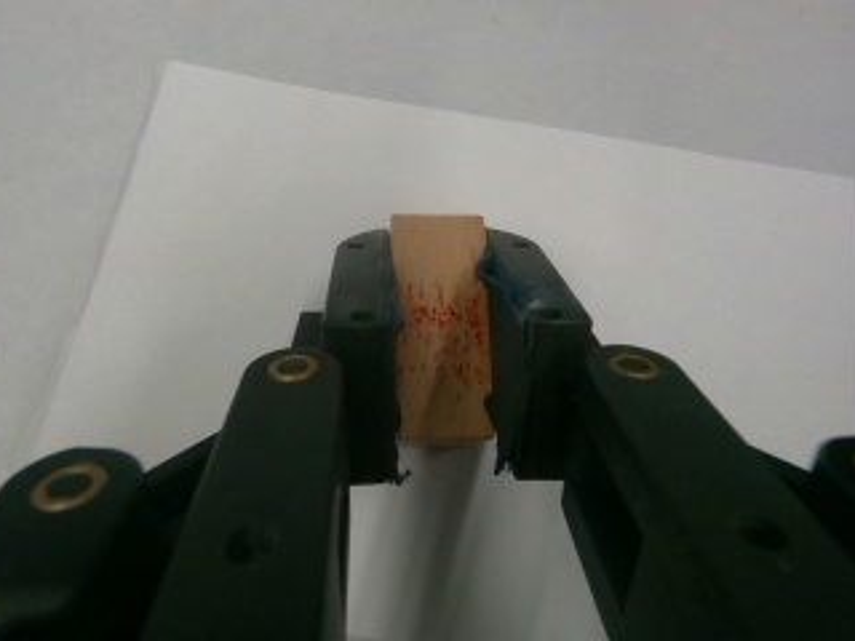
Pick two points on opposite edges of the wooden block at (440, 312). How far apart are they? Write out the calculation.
True size ≈ 3.9 cm
Edge pixels: (438, 216), (445, 443)
Apparent size = √((445 - 438)² + (443 - 216)²) = 227 px
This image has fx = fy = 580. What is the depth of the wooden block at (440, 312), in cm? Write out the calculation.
Distance = focal length · true size / apparent size = 580 · 3.9 / 227 = 10.0 cm
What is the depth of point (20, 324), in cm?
11.1
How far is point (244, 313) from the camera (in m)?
0.112
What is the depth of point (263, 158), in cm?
12.0
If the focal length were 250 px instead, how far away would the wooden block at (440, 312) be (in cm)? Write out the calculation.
Distance = focal length · true size / apparent size = 250 · 3.9 / 227 = 4.3 cm
